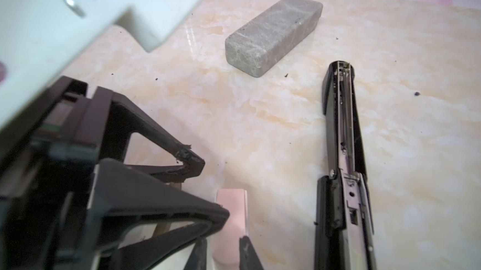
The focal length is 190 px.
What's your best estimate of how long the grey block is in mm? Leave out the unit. 161
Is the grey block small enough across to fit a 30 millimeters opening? nope
